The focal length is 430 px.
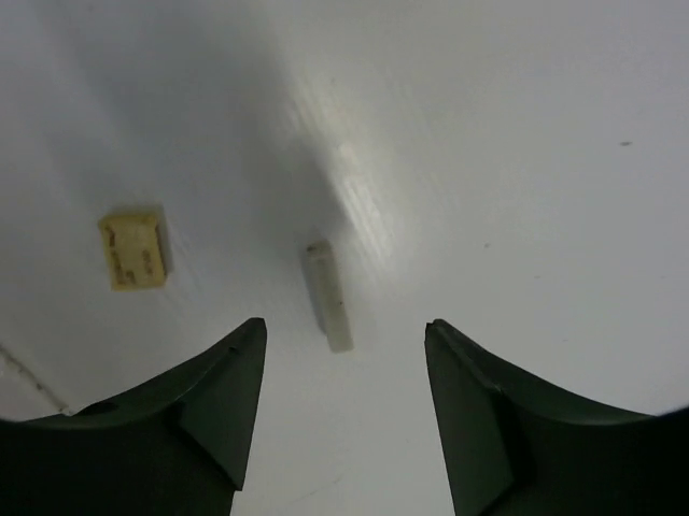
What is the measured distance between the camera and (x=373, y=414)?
0.26 m

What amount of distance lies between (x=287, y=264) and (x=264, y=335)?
7.1cm

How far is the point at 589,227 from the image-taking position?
0.24 meters

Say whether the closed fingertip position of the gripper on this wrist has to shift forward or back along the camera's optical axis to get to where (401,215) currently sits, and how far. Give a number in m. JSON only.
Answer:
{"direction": "forward", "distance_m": 0.067}

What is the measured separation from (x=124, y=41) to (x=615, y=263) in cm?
28.0

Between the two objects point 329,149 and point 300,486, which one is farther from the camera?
point 300,486

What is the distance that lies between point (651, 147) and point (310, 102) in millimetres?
190

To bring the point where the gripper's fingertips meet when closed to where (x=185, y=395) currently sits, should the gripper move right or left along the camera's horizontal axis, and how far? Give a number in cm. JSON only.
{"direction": "left", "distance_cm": 2.9}

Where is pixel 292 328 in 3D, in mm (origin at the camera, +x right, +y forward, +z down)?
(-32, 226, 35)

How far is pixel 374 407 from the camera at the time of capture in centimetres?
25.6

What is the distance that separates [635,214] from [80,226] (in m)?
0.29

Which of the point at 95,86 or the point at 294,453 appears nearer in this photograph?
the point at 95,86

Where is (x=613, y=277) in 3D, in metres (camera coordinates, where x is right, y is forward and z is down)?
(0.161, 0.259, 0.009)

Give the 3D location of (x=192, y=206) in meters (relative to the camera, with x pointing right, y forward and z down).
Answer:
(-0.073, 0.194, -0.026)

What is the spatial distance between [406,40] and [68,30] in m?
0.14

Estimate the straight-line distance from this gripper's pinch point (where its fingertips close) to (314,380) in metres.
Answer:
0.10

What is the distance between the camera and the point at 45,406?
21.0 centimetres

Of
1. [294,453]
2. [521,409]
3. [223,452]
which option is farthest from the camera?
[294,453]

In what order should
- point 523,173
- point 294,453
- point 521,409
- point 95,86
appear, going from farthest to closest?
1. point 294,453
2. point 523,173
3. point 95,86
4. point 521,409

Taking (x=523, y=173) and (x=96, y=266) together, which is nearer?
(x=96, y=266)

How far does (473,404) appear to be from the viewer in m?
0.09

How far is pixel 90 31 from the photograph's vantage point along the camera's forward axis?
0.16 meters

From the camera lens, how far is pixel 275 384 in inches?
9.28

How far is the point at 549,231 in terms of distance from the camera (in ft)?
0.78

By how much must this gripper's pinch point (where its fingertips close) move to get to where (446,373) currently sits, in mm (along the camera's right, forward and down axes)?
(29, -31, 9)

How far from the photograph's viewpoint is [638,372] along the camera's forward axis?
294 millimetres

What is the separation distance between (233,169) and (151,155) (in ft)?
0.11
